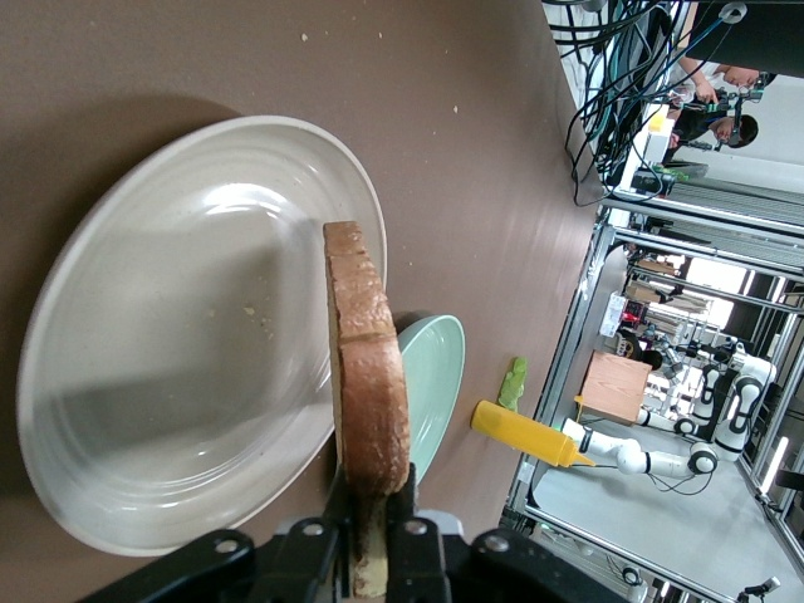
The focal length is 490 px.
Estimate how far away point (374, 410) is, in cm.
12.4
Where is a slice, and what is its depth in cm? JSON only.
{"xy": [367, 390], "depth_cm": 12.5}
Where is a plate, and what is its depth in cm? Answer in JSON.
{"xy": [163, 377], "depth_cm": 20.5}
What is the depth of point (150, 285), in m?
0.186
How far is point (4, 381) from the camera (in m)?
0.157
